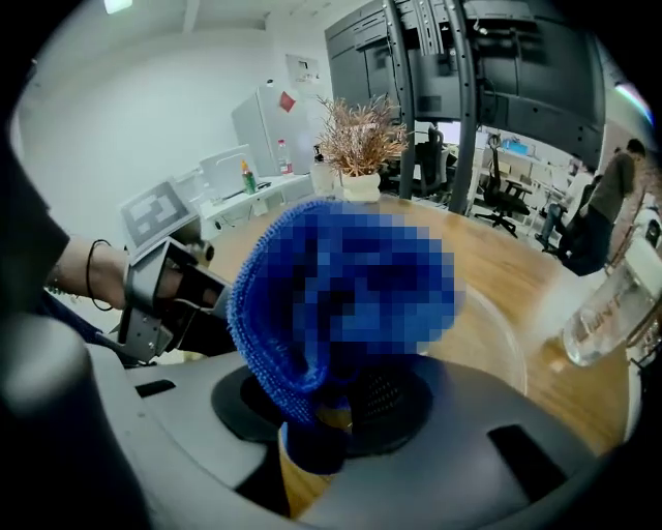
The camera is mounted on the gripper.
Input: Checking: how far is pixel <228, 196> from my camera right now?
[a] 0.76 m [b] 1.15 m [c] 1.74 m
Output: a
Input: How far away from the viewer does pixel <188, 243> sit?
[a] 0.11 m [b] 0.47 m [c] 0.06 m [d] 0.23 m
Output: a
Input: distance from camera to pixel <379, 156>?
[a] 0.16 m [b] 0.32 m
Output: b
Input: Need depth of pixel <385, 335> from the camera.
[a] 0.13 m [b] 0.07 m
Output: b
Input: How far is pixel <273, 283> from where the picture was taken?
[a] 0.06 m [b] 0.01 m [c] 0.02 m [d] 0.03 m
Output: a
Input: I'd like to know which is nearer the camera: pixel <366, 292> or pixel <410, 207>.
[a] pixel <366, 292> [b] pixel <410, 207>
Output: a
